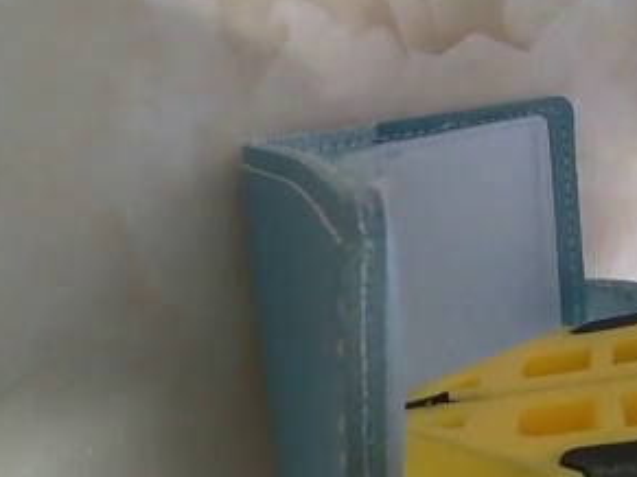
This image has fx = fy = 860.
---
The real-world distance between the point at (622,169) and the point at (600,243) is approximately 19mm.
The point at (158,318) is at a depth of 130mm.
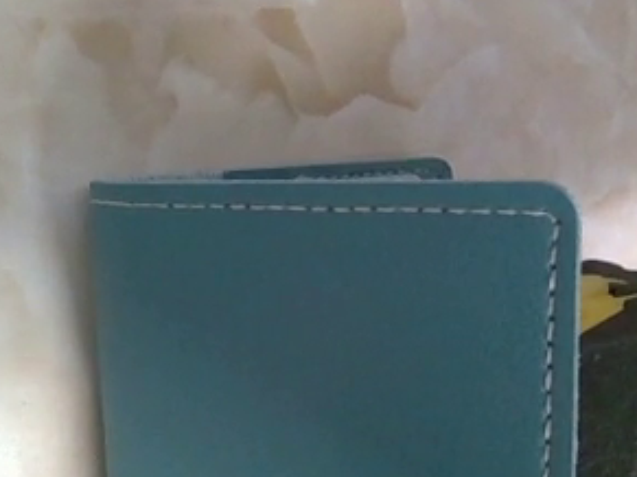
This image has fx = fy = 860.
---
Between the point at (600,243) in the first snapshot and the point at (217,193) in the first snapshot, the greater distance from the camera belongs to the point at (600,243) in the first snapshot.
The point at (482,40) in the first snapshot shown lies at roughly 167mm from the camera.
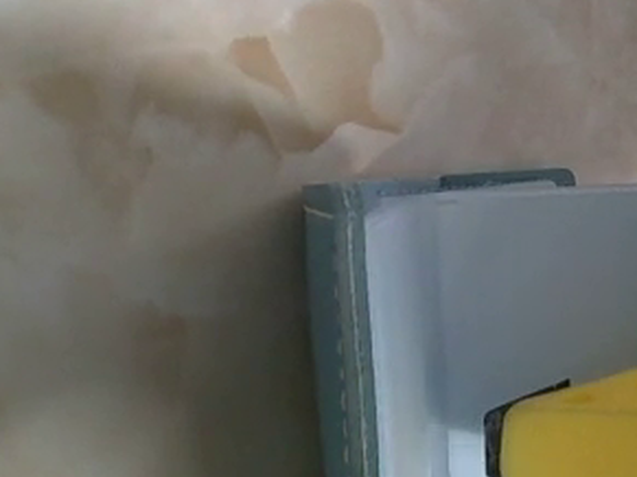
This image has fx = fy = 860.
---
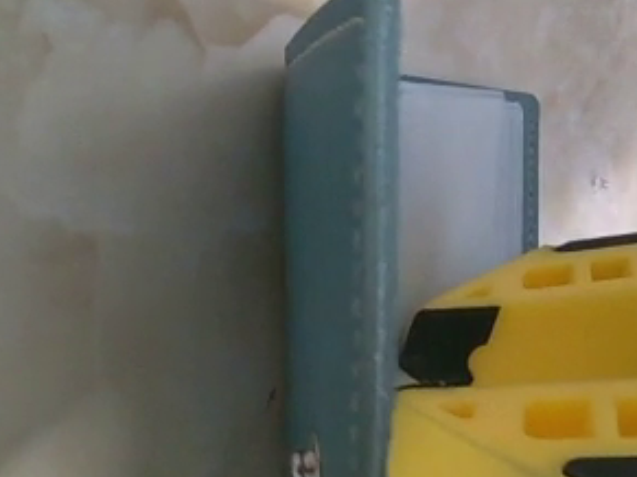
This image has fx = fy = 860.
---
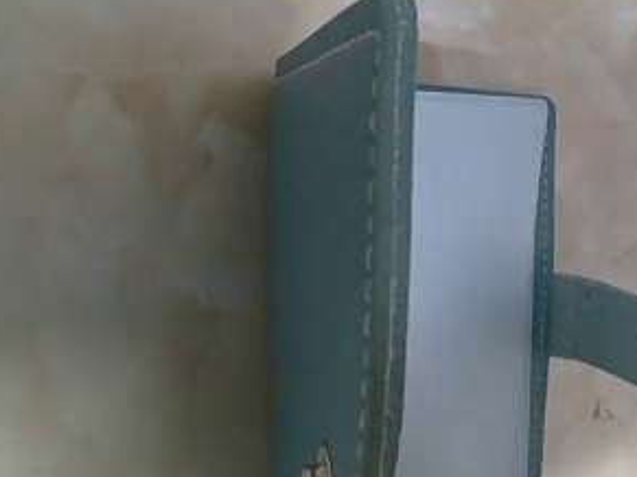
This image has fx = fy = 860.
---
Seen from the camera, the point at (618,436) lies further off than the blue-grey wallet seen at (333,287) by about 149mm.
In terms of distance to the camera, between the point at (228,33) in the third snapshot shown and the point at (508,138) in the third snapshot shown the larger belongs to the point at (508,138) in the third snapshot shown.
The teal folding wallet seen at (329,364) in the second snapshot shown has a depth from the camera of 106mm.
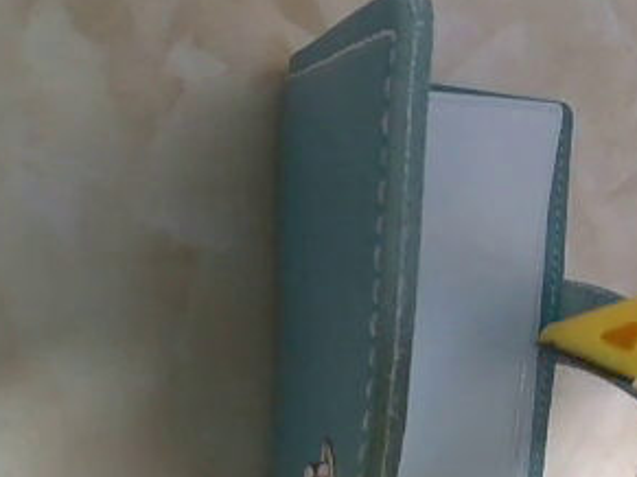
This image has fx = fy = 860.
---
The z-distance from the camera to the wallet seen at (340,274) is 101mm.
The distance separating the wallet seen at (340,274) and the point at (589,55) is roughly 138mm.
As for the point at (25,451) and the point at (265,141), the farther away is the point at (265,141).
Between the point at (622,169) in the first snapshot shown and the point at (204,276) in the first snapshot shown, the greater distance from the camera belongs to the point at (622,169) in the first snapshot shown.
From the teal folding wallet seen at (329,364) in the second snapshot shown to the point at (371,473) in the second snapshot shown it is 14mm.
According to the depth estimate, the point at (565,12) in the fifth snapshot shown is 207mm from the camera.
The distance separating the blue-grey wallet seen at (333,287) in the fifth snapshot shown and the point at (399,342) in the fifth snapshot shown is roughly 19mm.
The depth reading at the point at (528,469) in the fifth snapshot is 203mm.
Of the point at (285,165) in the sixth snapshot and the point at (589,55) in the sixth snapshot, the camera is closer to the point at (285,165) in the sixth snapshot.
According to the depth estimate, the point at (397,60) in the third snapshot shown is 173mm from the camera.
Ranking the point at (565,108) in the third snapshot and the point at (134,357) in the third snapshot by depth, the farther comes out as the point at (565,108) in the third snapshot.
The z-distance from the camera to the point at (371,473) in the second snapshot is 105mm.
